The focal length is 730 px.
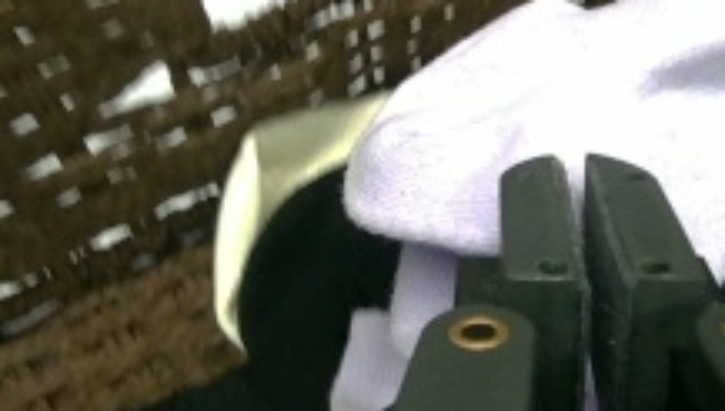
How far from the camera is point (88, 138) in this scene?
7.40 inches

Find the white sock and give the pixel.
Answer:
(589, 95)

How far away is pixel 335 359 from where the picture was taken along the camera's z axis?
181 mm

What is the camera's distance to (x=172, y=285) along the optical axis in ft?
0.722

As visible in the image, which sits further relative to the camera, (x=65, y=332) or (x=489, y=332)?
(x=65, y=332)

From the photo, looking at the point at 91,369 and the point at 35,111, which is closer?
the point at 35,111

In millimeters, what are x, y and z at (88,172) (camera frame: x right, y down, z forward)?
(-66, -9, 194)

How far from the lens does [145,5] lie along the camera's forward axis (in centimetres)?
17.0

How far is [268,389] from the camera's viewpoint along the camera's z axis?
0.183m

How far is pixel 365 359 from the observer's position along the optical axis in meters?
0.176

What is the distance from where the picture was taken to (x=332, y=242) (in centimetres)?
19.6

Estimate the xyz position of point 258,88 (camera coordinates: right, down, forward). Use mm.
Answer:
(-26, -31, 199)

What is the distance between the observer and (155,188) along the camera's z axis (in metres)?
0.208

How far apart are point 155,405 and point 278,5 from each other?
104mm

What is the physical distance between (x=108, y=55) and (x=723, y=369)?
152mm

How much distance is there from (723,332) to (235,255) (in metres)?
0.147

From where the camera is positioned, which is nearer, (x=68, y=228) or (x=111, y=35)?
(x=111, y=35)
